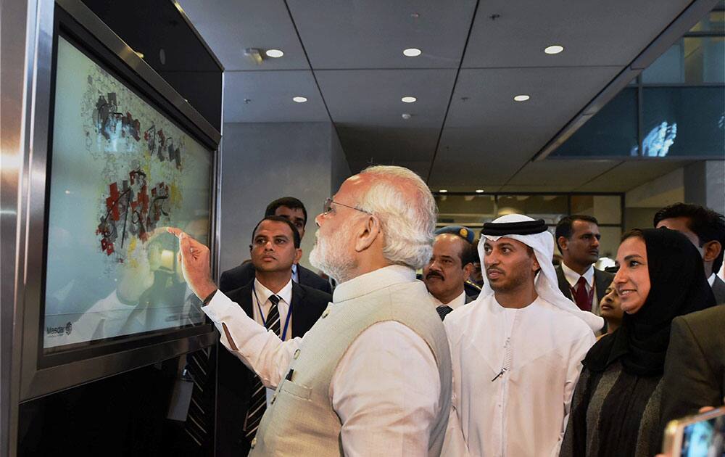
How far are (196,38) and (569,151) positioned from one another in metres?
9.32

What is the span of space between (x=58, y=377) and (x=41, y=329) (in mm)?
121

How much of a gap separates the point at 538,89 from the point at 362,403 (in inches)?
247

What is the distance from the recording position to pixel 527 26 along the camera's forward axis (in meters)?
5.42

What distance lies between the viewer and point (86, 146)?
156 cm

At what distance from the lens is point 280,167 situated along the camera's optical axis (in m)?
8.30

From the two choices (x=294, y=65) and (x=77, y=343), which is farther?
(x=294, y=65)

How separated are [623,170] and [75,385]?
456 inches

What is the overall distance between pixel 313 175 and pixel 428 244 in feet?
21.4

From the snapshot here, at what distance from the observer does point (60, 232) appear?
145 centimetres

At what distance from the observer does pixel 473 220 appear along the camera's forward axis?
15.2 metres

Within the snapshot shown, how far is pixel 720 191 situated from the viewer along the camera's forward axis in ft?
34.0

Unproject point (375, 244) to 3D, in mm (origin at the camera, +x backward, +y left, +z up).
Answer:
(-1768, -36, -44)

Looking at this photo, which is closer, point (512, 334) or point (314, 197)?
point (512, 334)

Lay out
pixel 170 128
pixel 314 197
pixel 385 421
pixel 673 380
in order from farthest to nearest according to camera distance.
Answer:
pixel 314 197 → pixel 170 128 → pixel 673 380 → pixel 385 421

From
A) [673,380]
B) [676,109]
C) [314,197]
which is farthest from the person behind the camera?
[676,109]

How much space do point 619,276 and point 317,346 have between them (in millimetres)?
1215

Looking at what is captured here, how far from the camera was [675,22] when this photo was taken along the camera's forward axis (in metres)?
5.33

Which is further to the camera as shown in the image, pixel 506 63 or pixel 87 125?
pixel 506 63

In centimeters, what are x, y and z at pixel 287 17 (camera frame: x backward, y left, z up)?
(-523, 59, 167)

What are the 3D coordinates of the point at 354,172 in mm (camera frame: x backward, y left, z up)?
(-12164, 140, 1035)

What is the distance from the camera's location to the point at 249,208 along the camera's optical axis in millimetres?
8227

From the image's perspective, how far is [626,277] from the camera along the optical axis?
2277 millimetres
